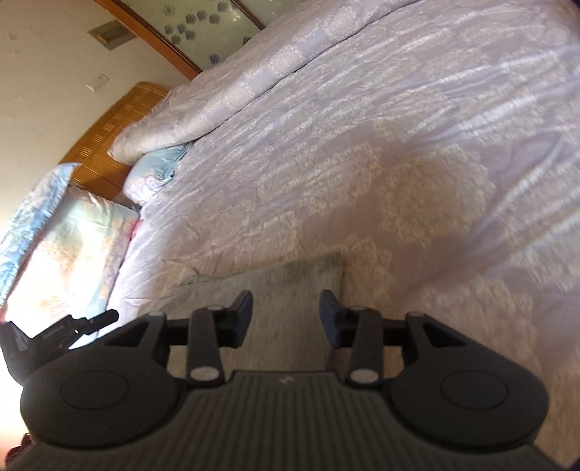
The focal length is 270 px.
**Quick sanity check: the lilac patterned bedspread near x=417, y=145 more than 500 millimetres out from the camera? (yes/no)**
No

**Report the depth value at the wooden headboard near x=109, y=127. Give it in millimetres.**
Approximately 1194 millimetres

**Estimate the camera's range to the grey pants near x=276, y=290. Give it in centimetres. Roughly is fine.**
Approximately 20 centimetres

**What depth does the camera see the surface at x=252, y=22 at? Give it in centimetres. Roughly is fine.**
Approximately 158 centimetres

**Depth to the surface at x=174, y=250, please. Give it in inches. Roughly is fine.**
Approximately 20 inches

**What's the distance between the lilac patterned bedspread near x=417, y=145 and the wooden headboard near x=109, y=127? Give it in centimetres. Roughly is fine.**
Approximately 154 centimetres

